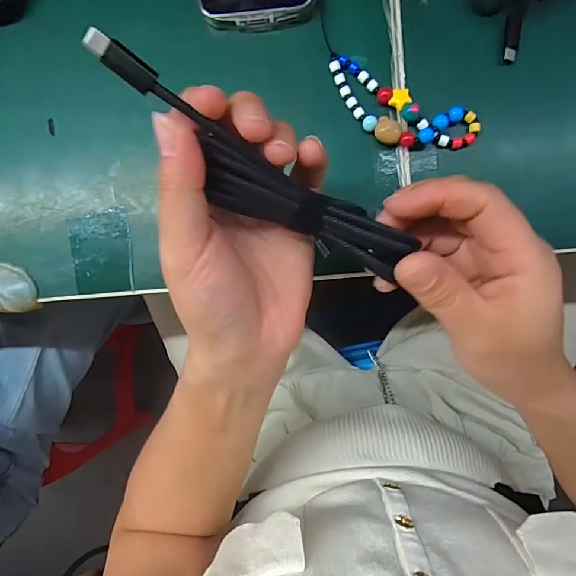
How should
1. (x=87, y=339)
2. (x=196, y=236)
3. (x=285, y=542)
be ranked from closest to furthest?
1. (x=196, y=236)
2. (x=285, y=542)
3. (x=87, y=339)

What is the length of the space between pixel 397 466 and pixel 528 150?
25.8 cm

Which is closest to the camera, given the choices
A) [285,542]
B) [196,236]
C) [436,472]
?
[196,236]

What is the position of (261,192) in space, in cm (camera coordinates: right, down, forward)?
(-1.1, -4.0, 16.9)

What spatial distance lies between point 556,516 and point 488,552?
0.047 metres

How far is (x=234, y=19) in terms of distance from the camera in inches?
10.36

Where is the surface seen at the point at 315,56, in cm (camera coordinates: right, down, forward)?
(1.8, -15.3, 26.5)

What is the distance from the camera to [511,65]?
0.254 metres

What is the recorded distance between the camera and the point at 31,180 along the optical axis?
0.293 meters

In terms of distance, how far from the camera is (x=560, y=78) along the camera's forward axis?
25.4 centimetres

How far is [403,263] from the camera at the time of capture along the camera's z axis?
0.567 feet

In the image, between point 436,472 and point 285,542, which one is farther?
point 436,472

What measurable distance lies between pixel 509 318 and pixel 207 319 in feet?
0.432

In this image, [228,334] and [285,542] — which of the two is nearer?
[228,334]

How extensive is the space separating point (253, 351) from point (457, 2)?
25.4 cm

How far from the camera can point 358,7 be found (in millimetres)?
265

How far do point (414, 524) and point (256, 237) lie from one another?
20.7 cm

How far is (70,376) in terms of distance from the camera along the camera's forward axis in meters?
0.588

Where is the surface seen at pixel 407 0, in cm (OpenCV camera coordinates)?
(7.7, -18.6, 26.0)

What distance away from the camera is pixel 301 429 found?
413 millimetres

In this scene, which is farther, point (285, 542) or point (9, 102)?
point (9, 102)

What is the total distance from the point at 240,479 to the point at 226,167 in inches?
8.90

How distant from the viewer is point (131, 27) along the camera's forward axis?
281 mm
